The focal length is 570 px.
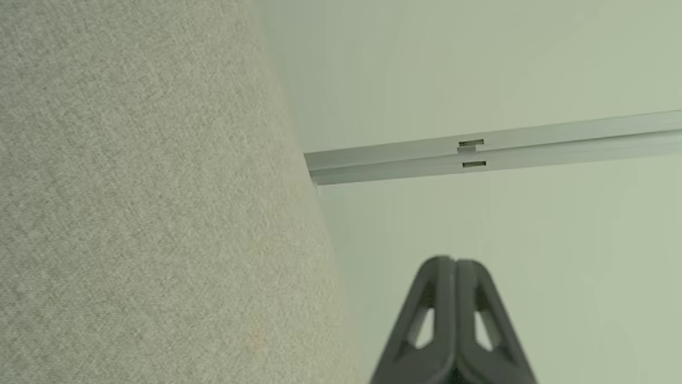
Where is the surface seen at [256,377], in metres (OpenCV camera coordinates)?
(-0.046, 0.102, 0.314)

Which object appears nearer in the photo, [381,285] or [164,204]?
[164,204]

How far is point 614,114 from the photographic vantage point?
701 mm

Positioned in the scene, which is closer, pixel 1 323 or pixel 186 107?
pixel 1 323

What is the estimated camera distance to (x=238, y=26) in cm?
34.3

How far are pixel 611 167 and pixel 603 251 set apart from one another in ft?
0.497

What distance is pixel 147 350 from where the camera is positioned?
23.6 centimetres

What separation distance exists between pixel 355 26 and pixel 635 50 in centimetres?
33.9

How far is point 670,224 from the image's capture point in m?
0.776

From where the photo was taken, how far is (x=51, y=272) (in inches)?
7.80

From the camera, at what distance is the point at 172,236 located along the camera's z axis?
0.844 ft

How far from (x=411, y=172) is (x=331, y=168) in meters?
0.115

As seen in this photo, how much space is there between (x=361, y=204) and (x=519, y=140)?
253 millimetres

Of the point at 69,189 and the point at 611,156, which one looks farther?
the point at 611,156

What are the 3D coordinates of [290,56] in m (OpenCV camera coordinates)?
(-0.059, -0.169, 0.744)

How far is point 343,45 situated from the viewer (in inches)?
28.49

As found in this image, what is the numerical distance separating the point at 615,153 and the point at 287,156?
52.3cm

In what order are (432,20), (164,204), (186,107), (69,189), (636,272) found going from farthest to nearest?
(636,272), (432,20), (186,107), (164,204), (69,189)

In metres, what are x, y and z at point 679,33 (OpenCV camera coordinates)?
(0.398, -0.191, 0.630)

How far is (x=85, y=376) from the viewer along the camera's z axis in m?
0.205

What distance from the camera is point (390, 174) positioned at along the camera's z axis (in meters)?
0.812

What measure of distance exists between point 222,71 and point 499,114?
499 millimetres

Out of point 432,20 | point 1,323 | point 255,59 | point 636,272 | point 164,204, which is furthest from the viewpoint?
point 636,272
